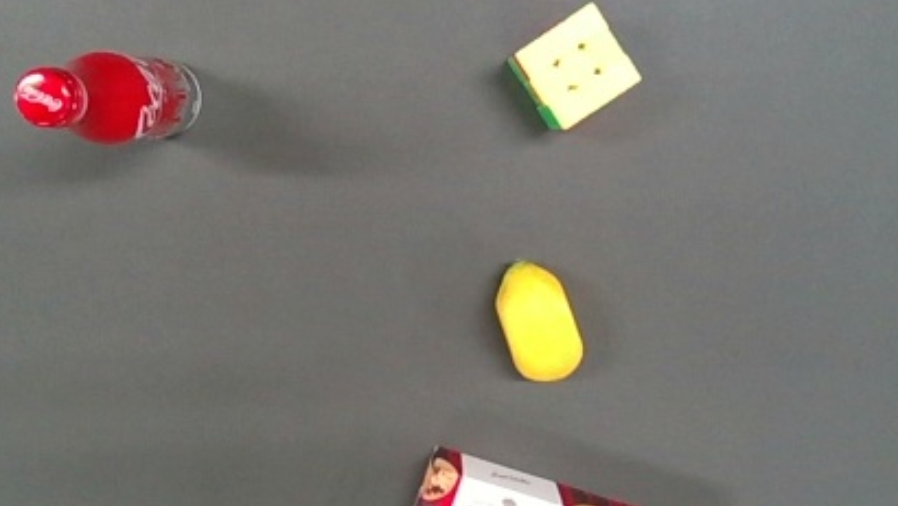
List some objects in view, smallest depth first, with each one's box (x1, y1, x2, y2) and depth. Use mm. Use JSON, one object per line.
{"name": "red bottle", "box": [13, 53, 202, 145], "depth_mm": 406}
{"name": "yellow sponge", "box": [510, 2, 642, 129], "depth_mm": 497}
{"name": "yellow mango", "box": [495, 261, 585, 381], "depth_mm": 537}

